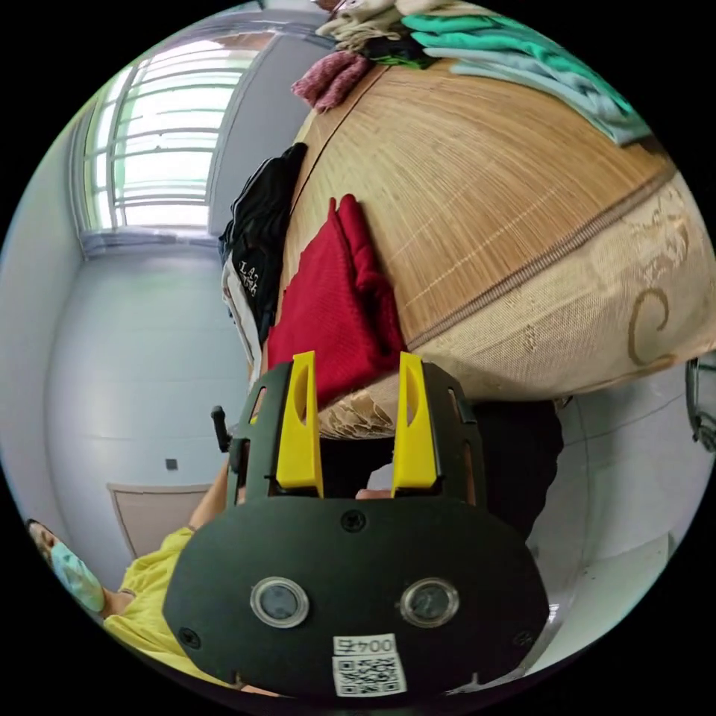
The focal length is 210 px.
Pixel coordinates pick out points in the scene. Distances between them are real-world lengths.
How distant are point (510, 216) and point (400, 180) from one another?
18.5cm

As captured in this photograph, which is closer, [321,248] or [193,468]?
[321,248]

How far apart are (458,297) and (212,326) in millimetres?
2583

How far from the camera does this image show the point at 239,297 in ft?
3.110

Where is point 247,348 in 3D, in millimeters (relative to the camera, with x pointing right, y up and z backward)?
(-696, 89, -1245)

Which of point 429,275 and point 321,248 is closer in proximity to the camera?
point 429,275

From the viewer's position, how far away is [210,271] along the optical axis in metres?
2.211

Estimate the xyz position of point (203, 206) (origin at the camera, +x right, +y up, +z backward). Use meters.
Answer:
(-1.820, 1.862, -1.674)

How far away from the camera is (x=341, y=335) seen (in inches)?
11.05

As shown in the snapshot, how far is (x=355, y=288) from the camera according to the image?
0.797ft

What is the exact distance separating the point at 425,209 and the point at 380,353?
17.7cm

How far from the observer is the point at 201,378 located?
1827 millimetres

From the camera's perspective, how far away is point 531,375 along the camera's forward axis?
0.135 m

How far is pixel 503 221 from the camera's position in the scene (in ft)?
0.408

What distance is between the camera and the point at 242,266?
86.9 cm

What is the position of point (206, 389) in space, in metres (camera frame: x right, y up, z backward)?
(-1.544, -0.281, -1.824)

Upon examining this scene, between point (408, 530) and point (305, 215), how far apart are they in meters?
0.759

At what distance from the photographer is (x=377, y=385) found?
272mm

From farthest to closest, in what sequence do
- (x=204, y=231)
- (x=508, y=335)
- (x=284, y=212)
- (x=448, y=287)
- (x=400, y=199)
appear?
(x=204, y=231) → (x=284, y=212) → (x=400, y=199) → (x=448, y=287) → (x=508, y=335)

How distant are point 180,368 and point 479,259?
98.80 inches

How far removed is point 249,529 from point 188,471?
238.4 cm

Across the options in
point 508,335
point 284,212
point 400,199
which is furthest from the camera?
point 284,212

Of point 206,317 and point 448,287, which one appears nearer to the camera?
point 448,287
